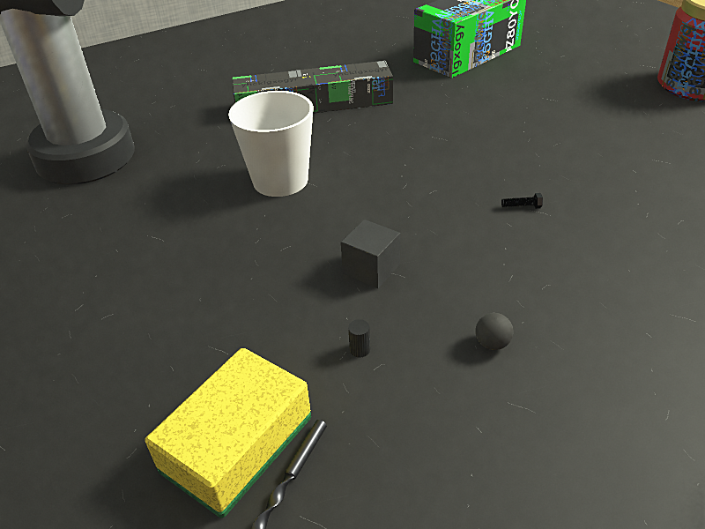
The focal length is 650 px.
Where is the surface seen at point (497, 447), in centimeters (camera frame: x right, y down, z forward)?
(9.2, 11.6, 41.6)

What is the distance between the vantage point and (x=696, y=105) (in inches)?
28.87

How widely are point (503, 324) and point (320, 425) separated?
0.482 ft

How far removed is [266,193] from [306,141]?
2.62 inches

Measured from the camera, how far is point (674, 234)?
56.7 cm

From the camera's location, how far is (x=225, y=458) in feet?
1.228

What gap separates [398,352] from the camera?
1.570 ft

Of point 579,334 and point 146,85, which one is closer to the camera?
point 579,334

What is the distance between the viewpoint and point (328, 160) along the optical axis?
2.226ft

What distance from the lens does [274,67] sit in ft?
2.795

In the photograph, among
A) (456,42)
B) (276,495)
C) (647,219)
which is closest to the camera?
(276,495)

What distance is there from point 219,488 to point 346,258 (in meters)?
0.219

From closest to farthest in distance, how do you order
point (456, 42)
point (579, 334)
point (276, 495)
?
point (276, 495)
point (579, 334)
point (456, 42)

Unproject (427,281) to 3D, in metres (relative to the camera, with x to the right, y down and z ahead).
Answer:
(0.062, 0.014, 0.534)

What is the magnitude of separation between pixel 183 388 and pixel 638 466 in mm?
304

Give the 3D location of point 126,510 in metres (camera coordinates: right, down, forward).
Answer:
(-0.136, 0.148, 0.393)

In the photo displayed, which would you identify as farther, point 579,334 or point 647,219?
point 647,219

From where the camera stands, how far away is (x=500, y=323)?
461 mm

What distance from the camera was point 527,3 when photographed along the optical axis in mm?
984

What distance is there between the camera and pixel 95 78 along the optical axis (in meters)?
0.847

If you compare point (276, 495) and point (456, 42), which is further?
point (456, 42)

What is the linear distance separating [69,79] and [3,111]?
0.232 metres

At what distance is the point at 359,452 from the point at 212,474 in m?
0.097
